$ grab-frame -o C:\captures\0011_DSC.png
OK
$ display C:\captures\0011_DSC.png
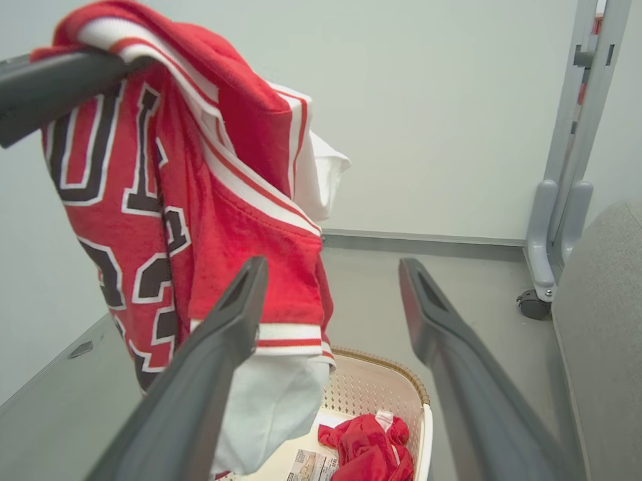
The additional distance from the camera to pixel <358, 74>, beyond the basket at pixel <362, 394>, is 203mm.
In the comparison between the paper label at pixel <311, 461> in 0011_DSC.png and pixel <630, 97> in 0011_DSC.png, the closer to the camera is the paper label at pixel <311, 461> in 0011_DSC.png.
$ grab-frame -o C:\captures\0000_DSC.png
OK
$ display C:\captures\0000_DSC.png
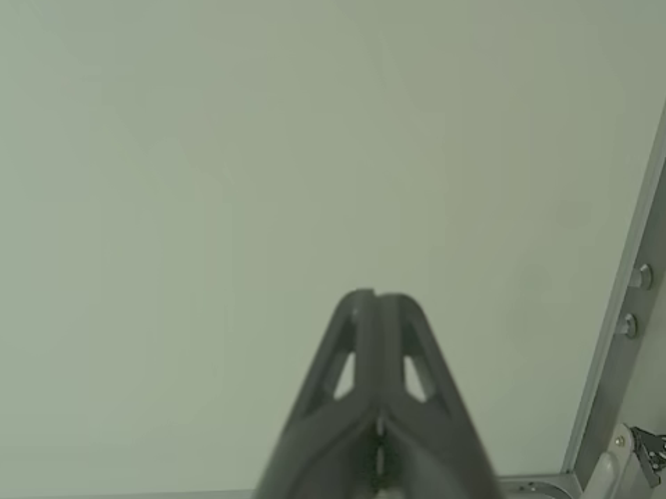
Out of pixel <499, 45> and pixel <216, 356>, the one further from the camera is pixel <216, 356>.
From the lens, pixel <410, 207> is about 825mm away.
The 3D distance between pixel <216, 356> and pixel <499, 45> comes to 537mm.
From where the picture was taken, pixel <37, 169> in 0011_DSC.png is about 594mm away.
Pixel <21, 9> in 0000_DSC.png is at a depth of 690mm.
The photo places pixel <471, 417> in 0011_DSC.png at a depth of 61mm.
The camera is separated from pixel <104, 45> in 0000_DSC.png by 713mm.
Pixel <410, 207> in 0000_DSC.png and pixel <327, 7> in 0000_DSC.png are 254mm apart.
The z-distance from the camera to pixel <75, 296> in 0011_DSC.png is 680mm.
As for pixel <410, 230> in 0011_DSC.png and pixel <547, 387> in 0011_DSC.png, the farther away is pixel <410, 230> in 0011_DSC.png.
